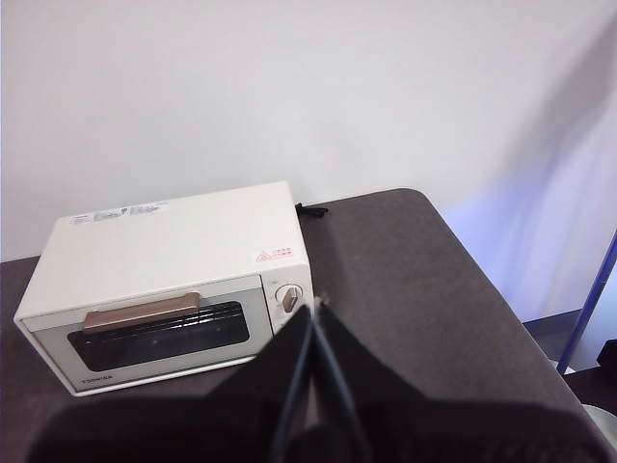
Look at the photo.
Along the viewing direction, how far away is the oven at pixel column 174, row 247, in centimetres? I'd estimate 59.3 cm.
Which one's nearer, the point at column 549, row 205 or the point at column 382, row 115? That's the point at column 382, row 115.
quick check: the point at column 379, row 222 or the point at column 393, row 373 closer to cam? The point at column 393, row 373 is closer to the camera.
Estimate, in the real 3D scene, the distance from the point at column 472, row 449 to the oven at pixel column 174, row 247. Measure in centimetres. ~58.0 cm
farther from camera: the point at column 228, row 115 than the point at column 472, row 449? Yes.
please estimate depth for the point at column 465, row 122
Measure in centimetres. I'd estimate 96.7 cm.
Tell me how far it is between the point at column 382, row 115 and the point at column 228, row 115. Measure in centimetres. About 31.4 cm, straight-line.
